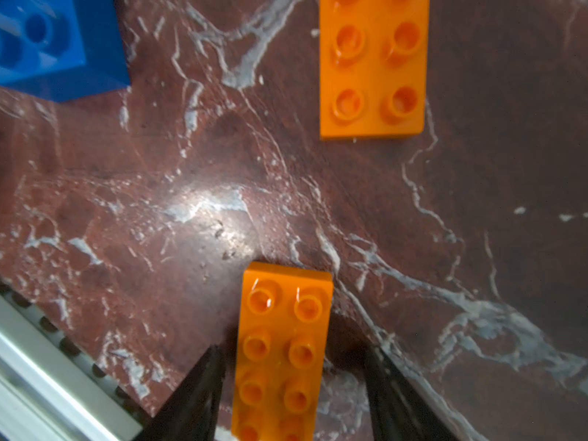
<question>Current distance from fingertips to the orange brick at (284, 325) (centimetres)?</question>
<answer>It's 1.7 cm.</answer>
